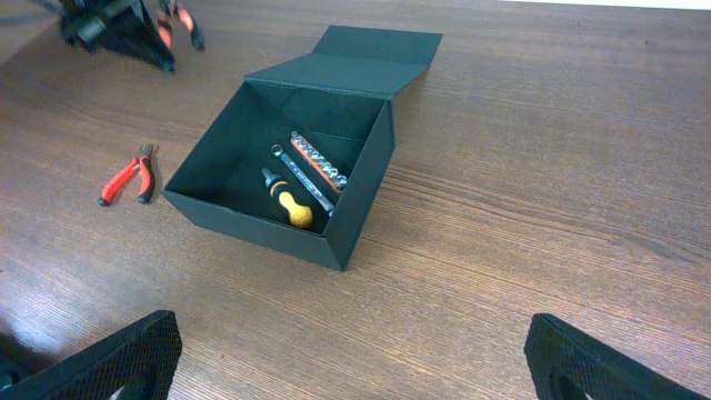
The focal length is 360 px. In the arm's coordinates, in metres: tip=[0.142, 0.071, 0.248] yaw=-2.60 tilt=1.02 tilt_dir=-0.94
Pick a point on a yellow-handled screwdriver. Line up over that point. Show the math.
Yellow-handled screwdriver: at (278, 187)
Going straight down, the gripper lands: below the image
Gap right in the image ≈ -0.126 m
Gap up in the image ≈ 0.223 m
Image right, in the arm's axes = (cos(yaw), sin(yaw)) = (cos(-2.60), sin(-2.60)) = (-0.857, -0.516)
Image up, in the arm's axes = (-sin(yaw), cos(yaw)) = (0.516, -0.857)
Move = gap right × image right + gap up × image up = -0.126 × (-0.857, -0.516) + 0.223 × (0.516, -0.857) = (0.223, -0.126) m
New position = tip + move = (0.142, 0.071) + (0.223, -0.126) = (0.365, -0.055) m
Distance to move = √(0.223² + (-0.126)²) = 0.256 m
Already lined up (within 0.02 m)? 0.256 ≥ 0.02, so no
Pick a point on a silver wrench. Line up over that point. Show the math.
Silver wrench: at (278, 150)
Going straight down, the gripper lands: below the image
Gap right in the image ≈ -0.143 m
Gap up in the image ≈ 0.302 m
Image right, in the arm's axes = (cos(yaw), sin(yaw)) = (cos(-2.60), sin(-2.60)) = (-0.857, -0.516)
Image up, in the arm's axes = (-sin(yaw), cos(yaw)) = (0.516, -0.857)
Move = gap right × image right + gap up × image up = -0.143 × (-0.857, -0.516) + 0.302 × (0.516, -0.857) = (0.278, -0.185) m
New position = tip + move = (0.142, 0.071) + (0.278, -0.185) = (0.420, -0.114) m
Distance to move = √(0.278² + (-0.185)²) = 0.334 m
Already lined up (within 0.02 m)? 0.334 ≥ 0.02, so no
